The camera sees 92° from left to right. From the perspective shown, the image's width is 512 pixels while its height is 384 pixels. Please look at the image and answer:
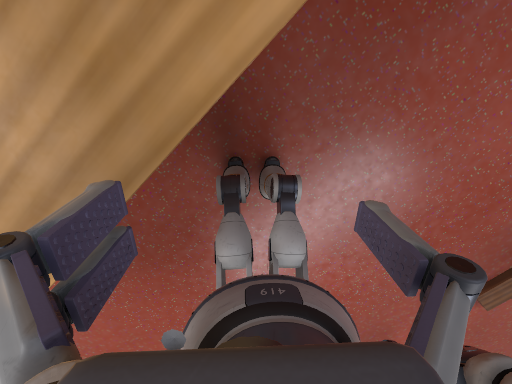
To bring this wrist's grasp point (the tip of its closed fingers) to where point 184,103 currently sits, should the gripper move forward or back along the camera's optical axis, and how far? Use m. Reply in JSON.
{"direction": "forward", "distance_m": 0.164}

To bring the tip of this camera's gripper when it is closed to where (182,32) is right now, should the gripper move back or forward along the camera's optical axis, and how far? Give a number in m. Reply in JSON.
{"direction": "forward", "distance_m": 0.134}

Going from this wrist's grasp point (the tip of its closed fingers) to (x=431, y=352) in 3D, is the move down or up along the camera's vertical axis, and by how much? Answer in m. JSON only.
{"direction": "down", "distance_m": 0.025}

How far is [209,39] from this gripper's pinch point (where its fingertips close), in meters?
0.232

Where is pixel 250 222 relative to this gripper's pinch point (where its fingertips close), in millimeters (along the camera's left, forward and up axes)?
(23, 1150, -145)

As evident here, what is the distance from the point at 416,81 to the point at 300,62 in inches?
19.71

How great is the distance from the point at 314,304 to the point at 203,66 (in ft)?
1.236

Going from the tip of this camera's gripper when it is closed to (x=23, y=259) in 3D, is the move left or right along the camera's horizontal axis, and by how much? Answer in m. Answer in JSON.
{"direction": "left", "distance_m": 0.058}

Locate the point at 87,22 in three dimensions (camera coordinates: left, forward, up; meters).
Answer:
(0.177, 0.259, 0.178)

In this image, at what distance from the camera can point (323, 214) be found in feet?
4.207

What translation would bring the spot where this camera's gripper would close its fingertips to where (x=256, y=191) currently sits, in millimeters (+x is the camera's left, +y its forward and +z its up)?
(-8, 1077, 16)

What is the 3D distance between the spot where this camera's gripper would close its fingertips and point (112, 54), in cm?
26.5

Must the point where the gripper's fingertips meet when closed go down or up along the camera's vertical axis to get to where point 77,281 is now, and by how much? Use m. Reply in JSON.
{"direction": "down", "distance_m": 0.021}

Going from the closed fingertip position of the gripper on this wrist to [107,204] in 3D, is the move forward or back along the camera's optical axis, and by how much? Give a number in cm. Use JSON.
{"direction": "back", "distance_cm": 2.5}

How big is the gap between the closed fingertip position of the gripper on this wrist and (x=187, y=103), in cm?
21.8

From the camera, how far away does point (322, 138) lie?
43.85 inches

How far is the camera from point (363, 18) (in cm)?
92.9

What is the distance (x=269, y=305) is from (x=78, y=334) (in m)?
1.819

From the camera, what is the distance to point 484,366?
0.825 ft

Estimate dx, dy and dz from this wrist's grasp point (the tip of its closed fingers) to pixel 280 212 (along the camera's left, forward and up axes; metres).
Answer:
(-0.078, 0.593, -0.047)
